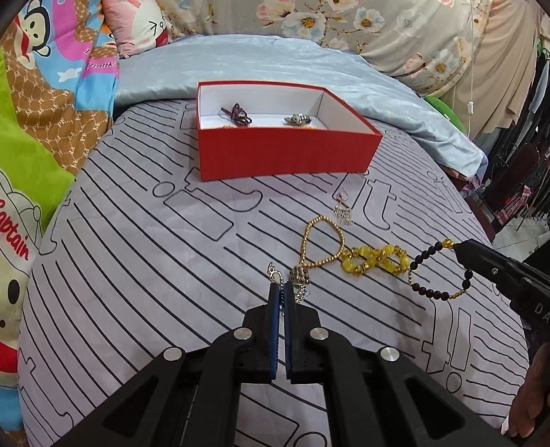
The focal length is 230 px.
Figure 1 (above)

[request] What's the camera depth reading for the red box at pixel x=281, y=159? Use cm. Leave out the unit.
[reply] 25
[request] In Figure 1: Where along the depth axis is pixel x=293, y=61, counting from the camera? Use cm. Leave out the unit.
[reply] 62
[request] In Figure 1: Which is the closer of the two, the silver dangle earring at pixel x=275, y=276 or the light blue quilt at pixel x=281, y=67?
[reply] silver dangle earring
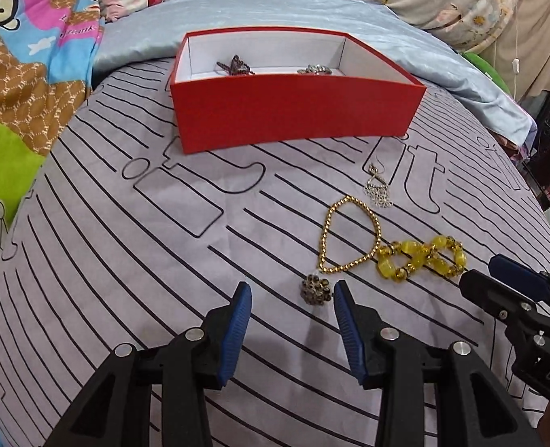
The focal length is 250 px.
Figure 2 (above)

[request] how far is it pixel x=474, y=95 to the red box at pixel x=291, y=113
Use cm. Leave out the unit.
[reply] 52
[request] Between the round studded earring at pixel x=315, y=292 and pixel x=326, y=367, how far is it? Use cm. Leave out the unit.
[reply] 4
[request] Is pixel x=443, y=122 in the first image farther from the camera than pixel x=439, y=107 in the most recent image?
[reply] yes
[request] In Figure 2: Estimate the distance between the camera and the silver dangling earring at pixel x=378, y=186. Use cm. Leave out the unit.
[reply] 19
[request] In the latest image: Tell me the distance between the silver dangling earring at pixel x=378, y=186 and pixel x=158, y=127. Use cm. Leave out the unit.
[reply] 21
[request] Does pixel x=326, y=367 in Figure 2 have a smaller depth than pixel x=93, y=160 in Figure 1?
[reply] yes
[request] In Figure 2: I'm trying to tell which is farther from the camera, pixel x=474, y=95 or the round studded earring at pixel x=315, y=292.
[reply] pixel x=474, y=95
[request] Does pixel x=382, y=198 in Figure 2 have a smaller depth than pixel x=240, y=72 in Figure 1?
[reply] yes
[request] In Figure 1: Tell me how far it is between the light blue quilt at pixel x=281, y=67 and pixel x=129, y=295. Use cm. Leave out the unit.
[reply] 64
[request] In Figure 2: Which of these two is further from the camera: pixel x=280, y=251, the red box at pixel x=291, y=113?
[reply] red box at pixel x=291, y=113
